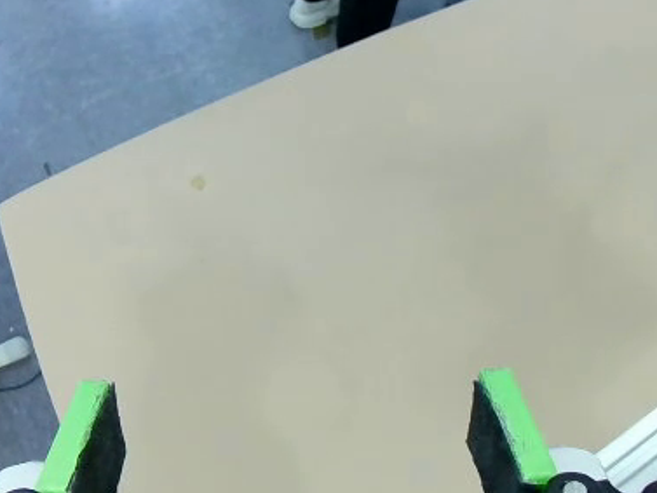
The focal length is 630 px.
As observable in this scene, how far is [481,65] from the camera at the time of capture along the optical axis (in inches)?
32.20

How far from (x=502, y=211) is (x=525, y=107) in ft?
0.524

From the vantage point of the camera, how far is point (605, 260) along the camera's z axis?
71.1 cm

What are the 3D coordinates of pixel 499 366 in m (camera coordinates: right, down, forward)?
(0.187, 0.132, 0.668)

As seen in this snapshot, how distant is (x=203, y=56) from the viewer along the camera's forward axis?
1.934 meters

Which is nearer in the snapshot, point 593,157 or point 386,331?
point 386,331

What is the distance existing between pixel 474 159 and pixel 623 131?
0.220 m

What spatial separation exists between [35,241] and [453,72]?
0.586 m

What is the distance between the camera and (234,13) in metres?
2.000

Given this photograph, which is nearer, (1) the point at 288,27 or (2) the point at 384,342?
(2) the point at 384,342

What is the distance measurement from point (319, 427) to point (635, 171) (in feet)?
1.670

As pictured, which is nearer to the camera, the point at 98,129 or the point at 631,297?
the point at 631,297

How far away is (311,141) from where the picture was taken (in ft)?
2.544

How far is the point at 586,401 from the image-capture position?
0.649 metres

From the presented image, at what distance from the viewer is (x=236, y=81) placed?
1.892 meters

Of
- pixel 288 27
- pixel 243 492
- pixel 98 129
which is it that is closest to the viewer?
pixel 243 492

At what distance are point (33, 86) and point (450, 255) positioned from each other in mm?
1730

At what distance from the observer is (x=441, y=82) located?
0.808m

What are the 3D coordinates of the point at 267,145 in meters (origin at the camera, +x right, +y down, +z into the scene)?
(-0.075, -0.125, 0.775)

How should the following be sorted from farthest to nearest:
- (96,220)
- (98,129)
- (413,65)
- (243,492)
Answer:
(98,129), (413,65), (96,220), (243,492)

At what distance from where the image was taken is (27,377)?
1543 mm

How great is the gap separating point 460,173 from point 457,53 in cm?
18.9

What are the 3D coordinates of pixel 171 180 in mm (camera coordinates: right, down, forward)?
(-193, -81, 759)
